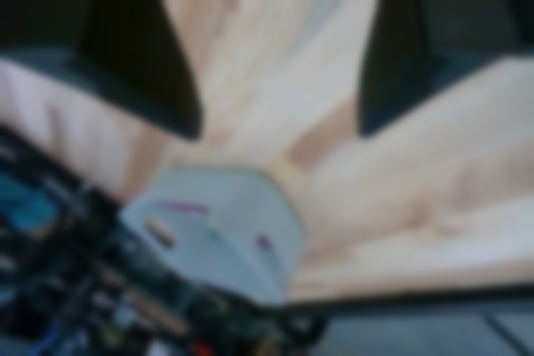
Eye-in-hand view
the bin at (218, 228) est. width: 20.0 cm
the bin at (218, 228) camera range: 30.4 cm
